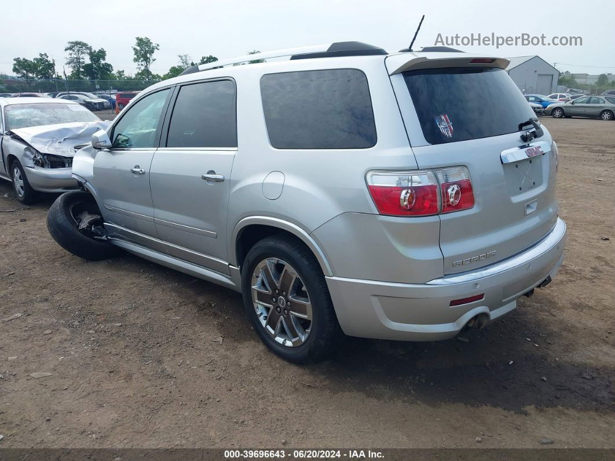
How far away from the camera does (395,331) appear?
264 centimetres

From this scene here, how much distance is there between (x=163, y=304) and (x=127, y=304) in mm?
326

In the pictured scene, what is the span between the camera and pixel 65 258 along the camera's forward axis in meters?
5.36

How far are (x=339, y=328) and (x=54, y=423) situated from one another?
172 centimetres

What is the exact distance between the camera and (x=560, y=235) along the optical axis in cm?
320

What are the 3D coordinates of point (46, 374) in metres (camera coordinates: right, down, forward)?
(-1.72, 0.95, 3.15)

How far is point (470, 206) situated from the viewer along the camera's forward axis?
254cm

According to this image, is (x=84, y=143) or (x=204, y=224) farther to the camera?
(x=84, y=143)

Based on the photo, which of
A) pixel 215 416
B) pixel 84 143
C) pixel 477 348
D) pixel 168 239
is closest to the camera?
pixel 215 416

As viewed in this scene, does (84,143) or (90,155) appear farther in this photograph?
(84,143)

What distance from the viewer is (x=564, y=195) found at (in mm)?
7590

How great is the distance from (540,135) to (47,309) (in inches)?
162

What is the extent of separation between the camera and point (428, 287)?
8.10 ft

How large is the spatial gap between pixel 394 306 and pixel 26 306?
332cm

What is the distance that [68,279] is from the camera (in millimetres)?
4746

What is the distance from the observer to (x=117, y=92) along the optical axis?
3441cm

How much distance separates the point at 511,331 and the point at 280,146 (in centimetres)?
217

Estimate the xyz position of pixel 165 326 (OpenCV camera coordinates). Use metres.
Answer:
(-1.12, 0.76, 3.79)

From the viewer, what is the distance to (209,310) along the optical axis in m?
4.04

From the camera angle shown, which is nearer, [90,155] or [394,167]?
[394,167]

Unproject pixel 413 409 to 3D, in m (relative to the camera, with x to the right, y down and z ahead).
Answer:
(0.61, 1.03, 2.75)

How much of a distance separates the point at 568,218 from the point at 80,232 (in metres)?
5.94

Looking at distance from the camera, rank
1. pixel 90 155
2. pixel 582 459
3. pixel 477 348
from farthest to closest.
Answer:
pixel 90 155 → pixel 477 348 → pixel 582 459
